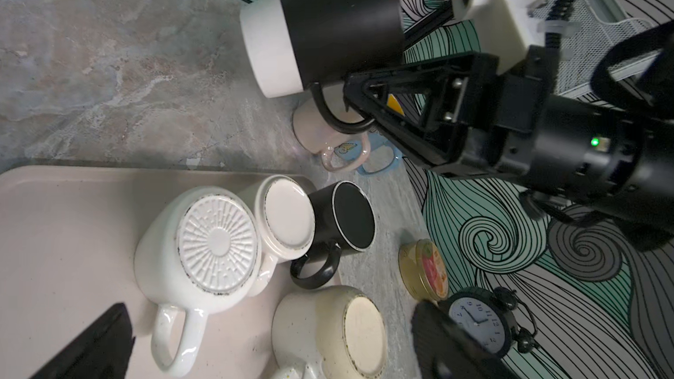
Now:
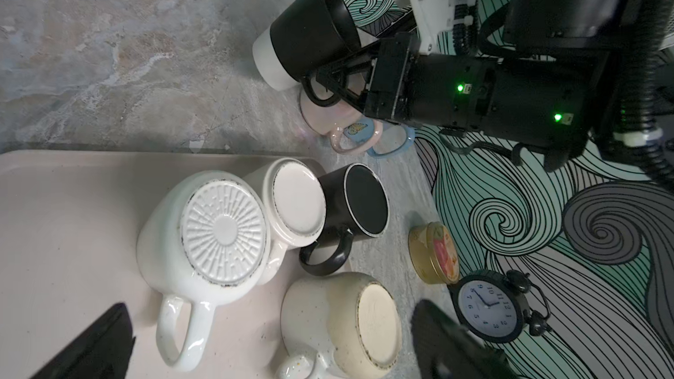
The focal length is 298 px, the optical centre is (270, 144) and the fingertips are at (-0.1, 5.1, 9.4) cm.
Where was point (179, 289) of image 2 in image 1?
[174, 298]
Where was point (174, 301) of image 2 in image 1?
[169, 310]
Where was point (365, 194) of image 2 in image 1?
[353, 210]
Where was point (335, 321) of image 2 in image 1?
[323, 332]
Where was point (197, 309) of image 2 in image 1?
[191, 316]
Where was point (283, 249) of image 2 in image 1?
[273, 261]
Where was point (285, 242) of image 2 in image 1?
[276, 255]
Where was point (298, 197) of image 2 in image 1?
[288, 212]
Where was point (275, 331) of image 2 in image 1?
[265, 344]
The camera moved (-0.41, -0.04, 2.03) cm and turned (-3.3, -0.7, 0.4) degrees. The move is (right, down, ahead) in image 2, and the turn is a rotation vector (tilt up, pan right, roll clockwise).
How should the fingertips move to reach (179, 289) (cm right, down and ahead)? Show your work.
Same point in image 1: (174, 298)
Lens distortion: small, but non-square pixels can throw off triangulation
Depth ~ 19.7 cm
Right of the camera ~ -6.0 cm
Down from the camera ~ 9.0 cm
Offset = (right, down, depth) - fingertips = (-6.0, 9.0, 19.7) - (-0.1, 5.1, 9.4) = (-5.9, 3.9, 10.3) cm
Between the fingers? no
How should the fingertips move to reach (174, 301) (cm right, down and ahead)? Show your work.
Same point in image 1: (169, 310)
Lens distortion: small
Without the rotation = (169, 310) rotated by (3.3, 0.7, -0.4) degrees = (177, 288)
Shift in y = 288 - 301 = -13 px
Pixels from centre = 288 - 144 = 144 px
Depth = (focal length * move down - pixels from centre * move ahead) / shift = (298 * (-0.04) - 144 * 2.03) / (-13) = (-11.92 - 292.32) / (-13) = -304.24 / (-13) = 23.4 cm
Right of the camera ~ -7.5 cm
Down from the camera ~ 11.5 cm
Offset = (right, down, depth) - fingertips = (-7.5, 11.5, 23.4) - (-0.1, 5.1, 9.4) = (-7.4, 6.4, 14.0) cm
Between the fingers? no
